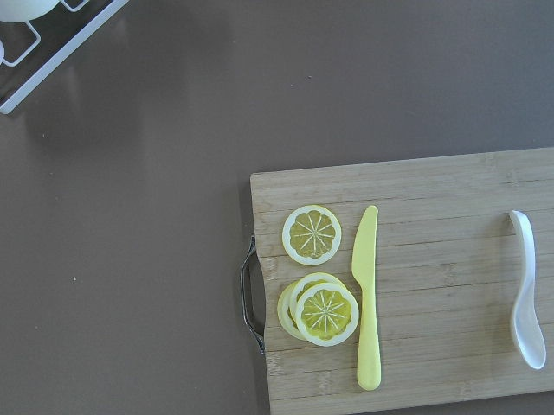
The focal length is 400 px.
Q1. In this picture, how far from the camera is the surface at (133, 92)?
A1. 16.8in

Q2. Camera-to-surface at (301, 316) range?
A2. 14.6in

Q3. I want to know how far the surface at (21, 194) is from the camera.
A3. 16.1in

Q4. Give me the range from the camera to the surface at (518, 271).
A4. 15.7in

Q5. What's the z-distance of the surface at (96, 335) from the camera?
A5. 15.5in

